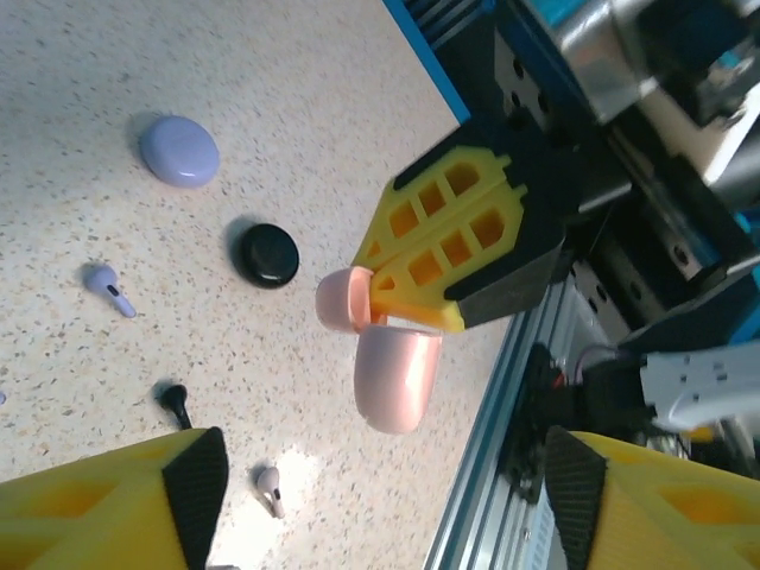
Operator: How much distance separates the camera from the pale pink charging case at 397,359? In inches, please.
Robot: The pale pink charging case at 397,359 sits about 4.9 inches away.
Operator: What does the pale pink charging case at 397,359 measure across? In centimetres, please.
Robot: Maybe 2.3 centimetres.
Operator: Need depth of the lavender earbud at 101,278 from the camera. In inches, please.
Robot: Estimated at 10.0 inches.
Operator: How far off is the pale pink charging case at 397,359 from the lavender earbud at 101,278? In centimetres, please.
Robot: I'd say 20.7 centimetres.
